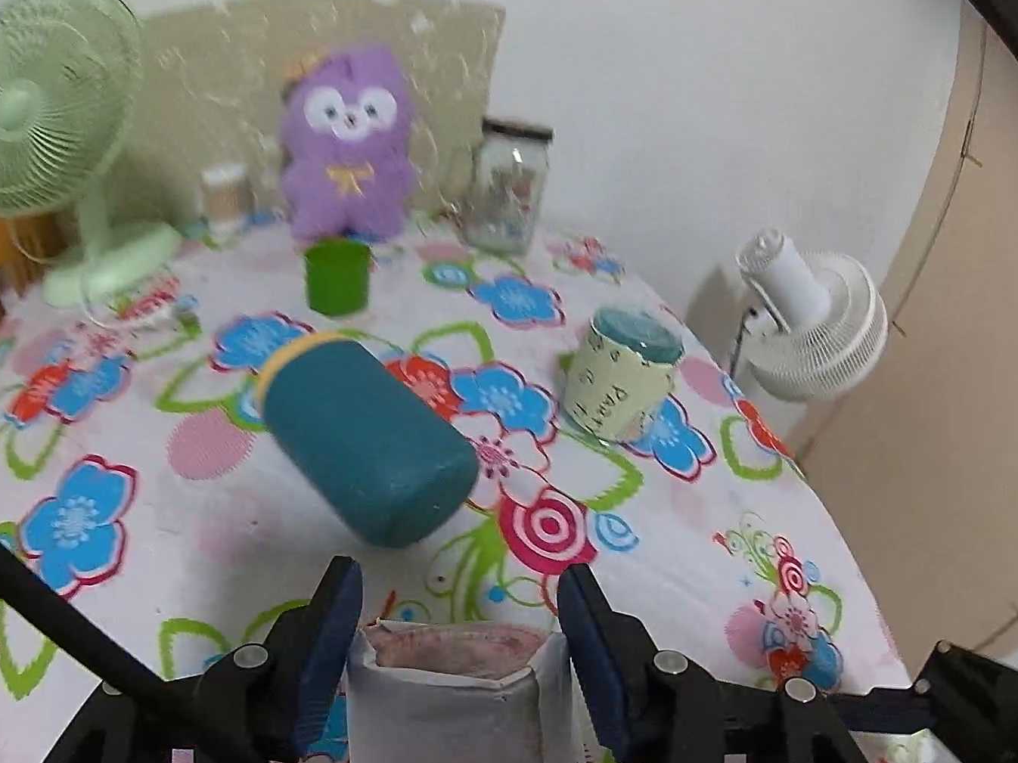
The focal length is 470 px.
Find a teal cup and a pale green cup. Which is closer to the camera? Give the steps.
Teal cup: pixel (369, 440), depth ≈ 19.4 cm
Pale green cup: pixel (626, 383), depth ≈ 24.8 cm
Comparison: 19.4 < 24.8
Closer: teal cup
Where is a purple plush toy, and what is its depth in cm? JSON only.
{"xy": [348, 149], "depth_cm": 37.9}
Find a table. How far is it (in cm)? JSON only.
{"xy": [210, 527], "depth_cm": 20.8}
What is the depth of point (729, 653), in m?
0.193
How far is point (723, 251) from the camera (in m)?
0.678
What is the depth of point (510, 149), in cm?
37.9
